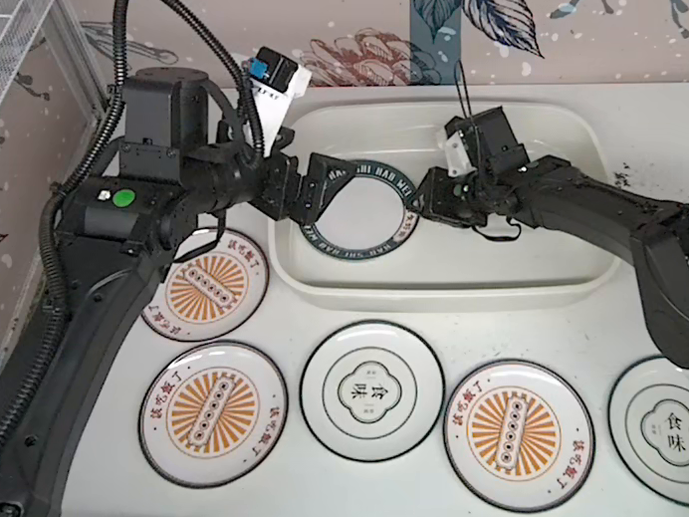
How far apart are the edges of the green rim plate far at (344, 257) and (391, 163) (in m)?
0.170
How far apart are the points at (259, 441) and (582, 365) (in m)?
0.412
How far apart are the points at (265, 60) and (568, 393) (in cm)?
55.5
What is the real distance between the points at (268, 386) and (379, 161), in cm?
38.4
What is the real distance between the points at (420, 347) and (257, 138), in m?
0.427
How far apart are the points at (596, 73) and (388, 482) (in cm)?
75.4
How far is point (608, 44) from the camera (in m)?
1.210
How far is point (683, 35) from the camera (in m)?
1.200
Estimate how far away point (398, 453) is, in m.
0.839
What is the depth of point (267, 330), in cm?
95.9
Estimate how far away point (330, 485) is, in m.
0.838
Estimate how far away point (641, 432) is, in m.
0.865
